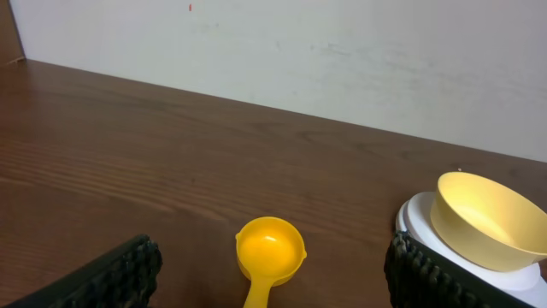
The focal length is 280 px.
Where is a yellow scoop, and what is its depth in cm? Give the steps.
Pixel: (269, 253)
Edge pixels: (238, 265), (305, 257)
Span in pixels = √((305 - 238)² + (265 - 257)²) = 67 px
Actual span ≈ 6.1 cm
Distance from the camera = focal length × actual span / span in pixels = 280 × 6.1 / 67 = 25.5 cm
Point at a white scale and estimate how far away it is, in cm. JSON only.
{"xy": [416, 213], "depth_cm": 32.7}
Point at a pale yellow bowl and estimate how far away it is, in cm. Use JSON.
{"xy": [489, 218], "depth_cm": 32.8}
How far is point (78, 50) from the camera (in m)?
0.569
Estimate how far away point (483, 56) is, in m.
0.544
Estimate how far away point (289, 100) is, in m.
0.602
